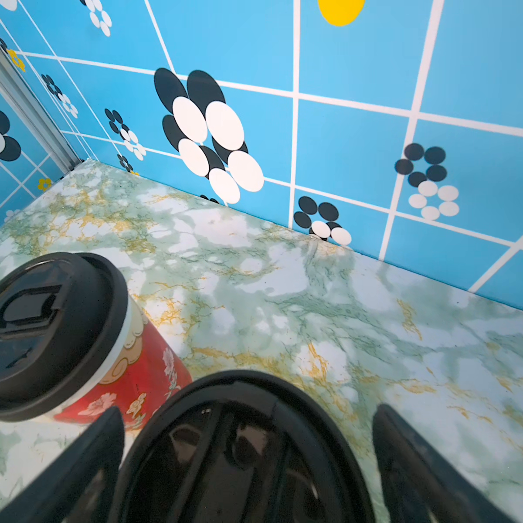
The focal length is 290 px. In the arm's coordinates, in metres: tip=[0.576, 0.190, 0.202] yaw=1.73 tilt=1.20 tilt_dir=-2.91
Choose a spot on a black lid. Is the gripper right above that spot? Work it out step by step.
Black lid: at (38, 336)
Where the gripper would land: (242, 423)
Error right in the picture ≈ -0.098 m
Error up in the picture ≈ 0.039 m
Picture right, in the arm's axes = (cos(yaw), sin(yaw)) = (cos(1.73), sin(1.73)) = (-0.159, 0.987)
Picture up, in the arm's axes = (-sin(yaw), cos(yaw)) = (-0.987, -0.159)
Move = error right * picture right + error up * picture up = -0.098 * (-0.159, 0.987) + 0.039 * (-0.987, -0.159) = (-0.023, -0.103) m
Goal = tip + move = (0.576, 0.190) + (-0.023, -0.103) = (0.553, 0.087) m
Length of the move = sqrt((-0.023)^2 + (-0.103)^2) = 0.106 m
Lined up (within 0.02 m)? 0.106 >= 0.02, so no
